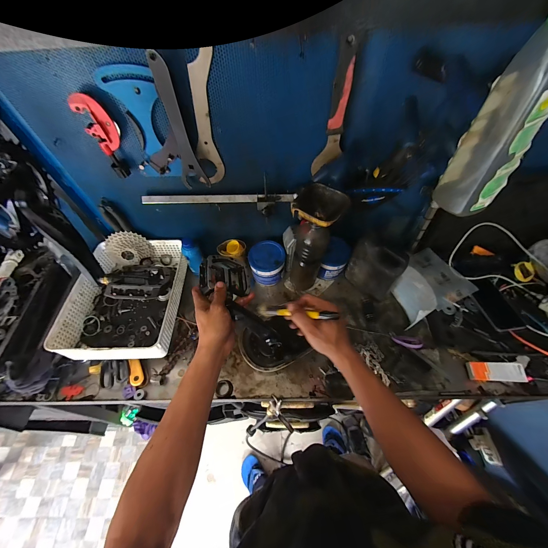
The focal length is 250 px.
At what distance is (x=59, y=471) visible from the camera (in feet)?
3.926

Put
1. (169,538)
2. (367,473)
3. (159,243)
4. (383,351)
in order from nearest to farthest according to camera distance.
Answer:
(169,538) < (367,473) < (383,351) < (159,243)

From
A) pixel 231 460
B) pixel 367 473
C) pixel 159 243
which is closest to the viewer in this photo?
pixel 367 473

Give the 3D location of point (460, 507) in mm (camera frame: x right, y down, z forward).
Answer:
(221, 275, 290)

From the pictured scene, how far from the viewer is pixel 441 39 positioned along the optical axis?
1.075 feet

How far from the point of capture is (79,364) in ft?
2.048

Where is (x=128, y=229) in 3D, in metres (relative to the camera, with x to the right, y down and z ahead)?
(-0.401, -0.122, 0.677)

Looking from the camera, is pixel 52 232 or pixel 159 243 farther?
pixel 159 243

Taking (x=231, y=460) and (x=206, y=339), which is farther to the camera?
(x=231, y=460)

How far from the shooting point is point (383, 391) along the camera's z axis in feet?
1.258

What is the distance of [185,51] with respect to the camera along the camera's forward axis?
0.380 metres

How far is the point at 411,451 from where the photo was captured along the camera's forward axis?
0.343 meters

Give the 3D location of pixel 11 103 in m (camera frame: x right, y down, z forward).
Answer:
(-0.466, -0.302, 0.435)

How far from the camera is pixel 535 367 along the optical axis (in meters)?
0.594

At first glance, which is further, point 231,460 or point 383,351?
point 231,460

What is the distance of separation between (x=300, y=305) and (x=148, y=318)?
43.5cm

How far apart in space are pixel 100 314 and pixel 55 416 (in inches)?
30.51

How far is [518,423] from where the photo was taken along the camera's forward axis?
799 millimetres

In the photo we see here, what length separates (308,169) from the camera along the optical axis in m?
0.542

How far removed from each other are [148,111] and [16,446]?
1.783 m

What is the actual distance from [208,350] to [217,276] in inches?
6.22

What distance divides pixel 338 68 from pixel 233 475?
157.7 centimetres

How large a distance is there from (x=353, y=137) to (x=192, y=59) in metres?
0.306
